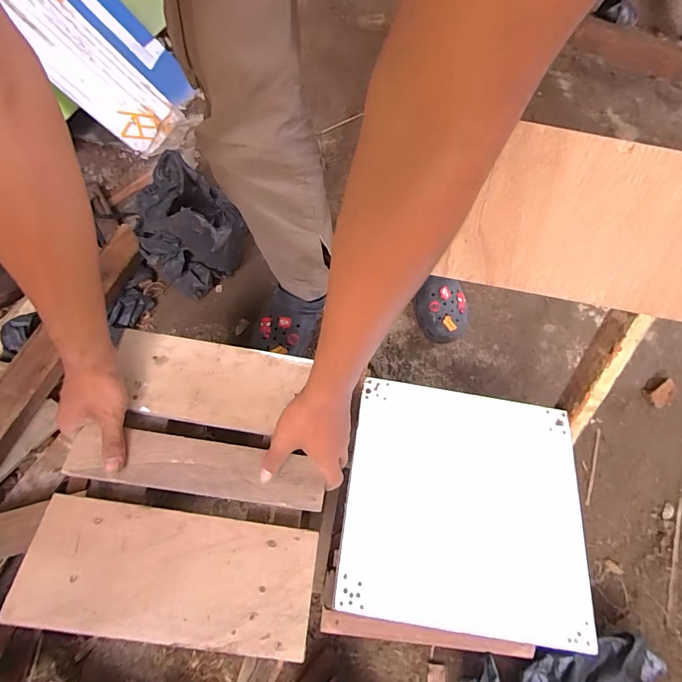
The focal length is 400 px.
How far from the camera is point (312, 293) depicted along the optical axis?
2.461 feet

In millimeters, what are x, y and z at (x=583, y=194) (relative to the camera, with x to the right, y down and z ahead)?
(227, -137, 376)

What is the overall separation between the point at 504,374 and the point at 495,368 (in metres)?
0.02

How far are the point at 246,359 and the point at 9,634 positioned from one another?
525mm

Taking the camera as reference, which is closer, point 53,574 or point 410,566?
point 53,574

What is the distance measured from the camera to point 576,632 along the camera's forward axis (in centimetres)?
45.3

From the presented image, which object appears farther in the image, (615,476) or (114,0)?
(114,0)

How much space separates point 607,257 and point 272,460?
39.8 cm

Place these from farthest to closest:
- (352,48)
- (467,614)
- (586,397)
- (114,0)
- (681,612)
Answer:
(352,48) > (114,0) > (681,612) > (586,397) > (467,614)

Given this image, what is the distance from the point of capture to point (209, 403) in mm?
474

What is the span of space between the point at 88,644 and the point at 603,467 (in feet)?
2.92

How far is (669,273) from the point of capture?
41.2cm

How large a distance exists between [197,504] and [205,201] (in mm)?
649

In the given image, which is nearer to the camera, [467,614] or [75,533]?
[75,533]

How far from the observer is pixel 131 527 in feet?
1.34

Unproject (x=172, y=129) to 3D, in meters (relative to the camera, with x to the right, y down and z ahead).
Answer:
(-0.424, -0.533, 1.001)

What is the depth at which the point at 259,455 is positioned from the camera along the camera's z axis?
0.45m

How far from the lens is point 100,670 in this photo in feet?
1.83

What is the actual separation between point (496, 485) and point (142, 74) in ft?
3.85

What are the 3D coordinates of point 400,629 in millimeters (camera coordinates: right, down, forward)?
(76, 372, 522)

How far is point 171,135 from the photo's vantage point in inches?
39.17

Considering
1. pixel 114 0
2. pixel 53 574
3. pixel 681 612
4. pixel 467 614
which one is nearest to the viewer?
pixel 53 574

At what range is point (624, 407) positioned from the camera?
2.673ft
